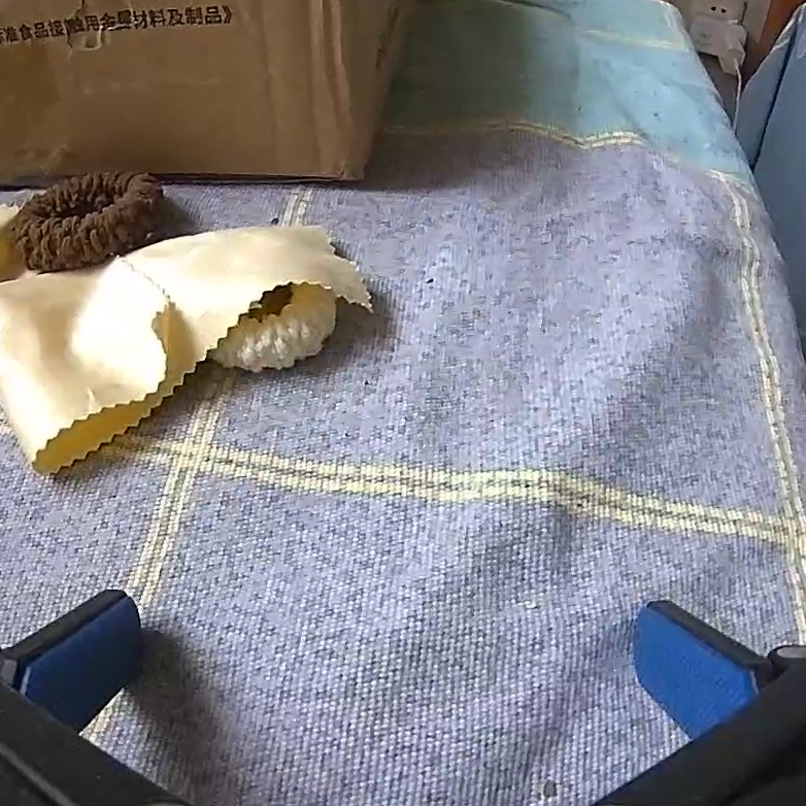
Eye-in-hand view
**The cloth at (107, 337) is the target. Which way does the cream scrunchie have to move in the image to reach it, right or left?**
left

**I need the box at (87, 59) at the cream scrunchie. Do I move it left or right in the picture?**
right

**For grasp planning: is the width of the cream scrunchie more than 0.8 centimetres?**
yep

**If the robot picked up the box at (87, 59) and carried it over to the cloth at (107, 337), would it move up or down in the image?**
down

**in the photo, does the box at (87, 59) have to go down or up to get to the cream scrunchie?**
down

